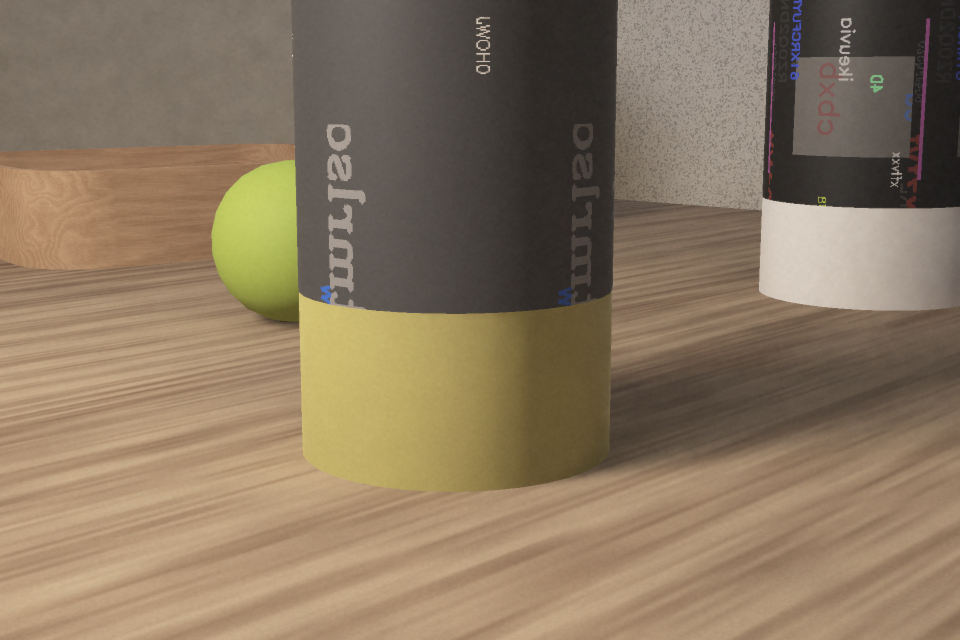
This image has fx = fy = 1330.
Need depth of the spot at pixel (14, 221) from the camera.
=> 64.3 cm
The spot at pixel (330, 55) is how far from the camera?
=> 28.8 cm
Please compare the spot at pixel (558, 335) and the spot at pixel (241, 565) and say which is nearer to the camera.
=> The spot at pixel (241, 565)
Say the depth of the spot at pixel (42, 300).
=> 54.6 cm
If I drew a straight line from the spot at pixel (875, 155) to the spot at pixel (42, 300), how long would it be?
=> 33.7 cm
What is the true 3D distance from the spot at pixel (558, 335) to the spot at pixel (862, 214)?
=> 26.1 cm
